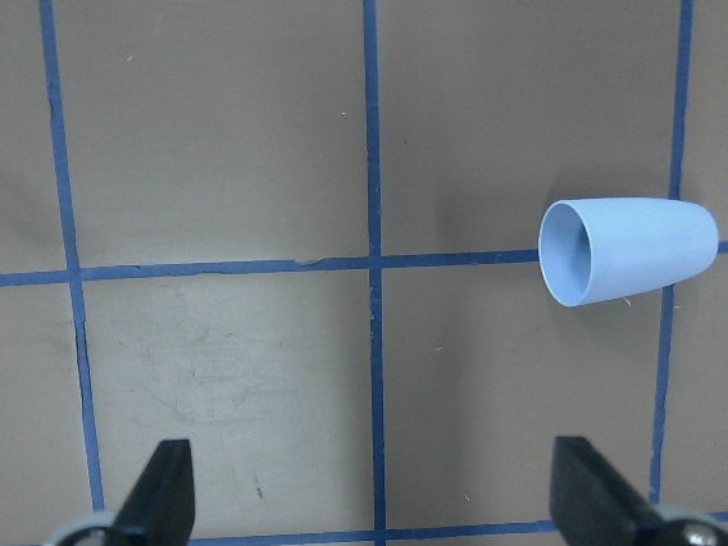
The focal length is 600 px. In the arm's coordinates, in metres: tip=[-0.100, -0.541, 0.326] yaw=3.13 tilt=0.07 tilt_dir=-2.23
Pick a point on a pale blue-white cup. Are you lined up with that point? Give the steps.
Pale blue-white cup: pixel (606, 249)
Spot straight below the gripper: (334, 293)
Gap right in the picture ≈ 0.182 m
Gap up in the picture ≈ 0.037 m
Picture right, in the arm's axes = (cos(yaw), sin(yaw)) = (cos(3.13), sin(3.13)) = (-1.000, 0.012)
Picture up, in the arm's axes = (-sin(yaw), cos(yaw)) = (-0.012, -1.000)
Move = gap right × picture right + gap up × picture up = 0.182 × (-1.000, 0.012) + 0.037 × (-0.012, -1.000) = (-0.182, -0.035) m
Target = tip + move = (-0.100, -0.541) + (-0.182, -0.035) = (-0.282, -0.576) m
Distance to move = √((-0.182)² + (-0.035)²) = 0.185 m
Lined up (within 0.02 m)? 0.185 ≥ 0.02, so no
